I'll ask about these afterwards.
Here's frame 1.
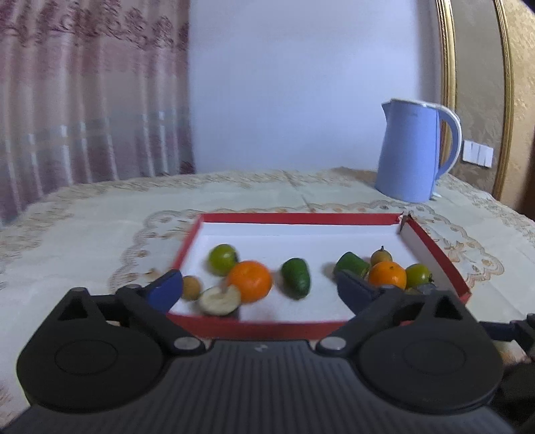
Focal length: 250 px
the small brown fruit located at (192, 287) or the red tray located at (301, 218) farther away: the red tray
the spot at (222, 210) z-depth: 44.3 cm
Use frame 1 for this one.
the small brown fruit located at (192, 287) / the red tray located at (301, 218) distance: 18.6 cm
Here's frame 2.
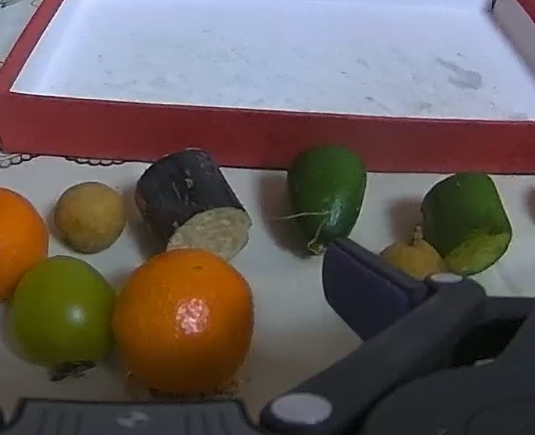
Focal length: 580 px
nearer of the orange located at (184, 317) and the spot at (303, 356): the orange located at (184, 317)
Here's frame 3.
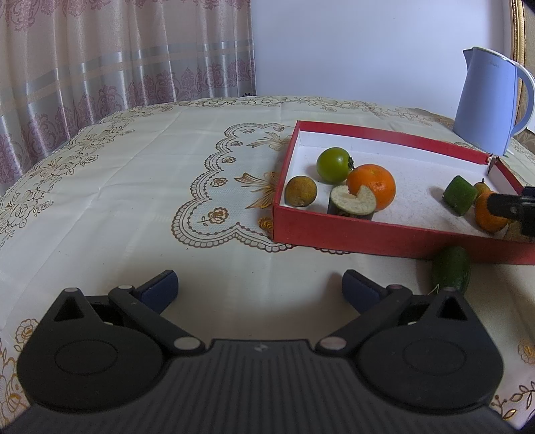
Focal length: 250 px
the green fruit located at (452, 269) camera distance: 12.7 cm
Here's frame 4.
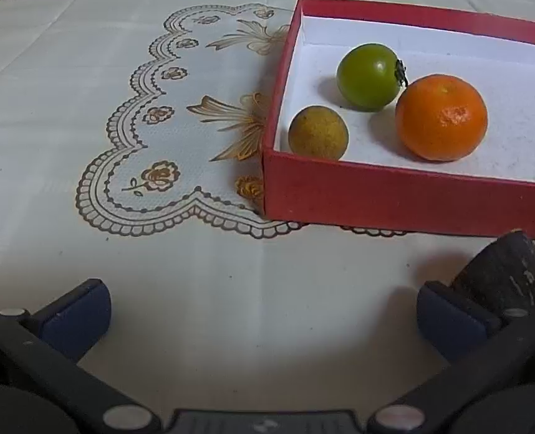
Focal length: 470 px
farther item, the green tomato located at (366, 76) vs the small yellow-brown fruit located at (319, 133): the green tomato
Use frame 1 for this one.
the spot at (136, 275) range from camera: 27.1 cm
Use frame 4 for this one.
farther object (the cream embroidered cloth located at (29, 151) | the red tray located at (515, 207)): the cream embroidered cloth
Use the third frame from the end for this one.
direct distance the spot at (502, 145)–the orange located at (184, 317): 17.6 cm
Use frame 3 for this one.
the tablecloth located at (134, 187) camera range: 25.2 cm
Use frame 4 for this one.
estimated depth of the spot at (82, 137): 23.4 cm
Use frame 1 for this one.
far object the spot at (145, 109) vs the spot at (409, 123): the spot at (145, 109)
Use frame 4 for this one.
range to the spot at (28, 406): 6.1 cm
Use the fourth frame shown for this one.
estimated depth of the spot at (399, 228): 18.1 cm
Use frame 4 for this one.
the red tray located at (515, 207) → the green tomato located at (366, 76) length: 10.5 cm
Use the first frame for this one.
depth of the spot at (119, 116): 83.3 cm
